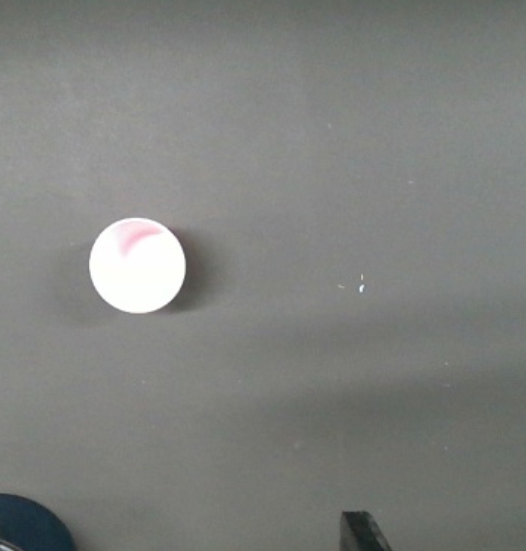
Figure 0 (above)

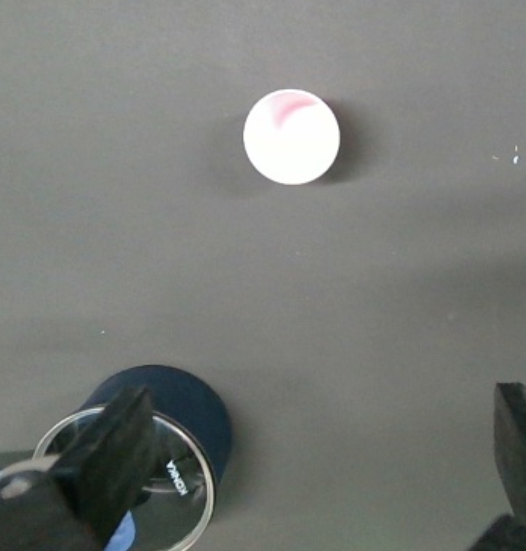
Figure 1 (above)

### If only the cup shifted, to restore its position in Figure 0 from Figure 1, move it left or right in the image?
left

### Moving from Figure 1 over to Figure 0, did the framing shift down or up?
up

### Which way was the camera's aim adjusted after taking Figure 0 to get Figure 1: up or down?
down

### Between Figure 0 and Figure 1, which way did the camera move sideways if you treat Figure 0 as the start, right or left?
left

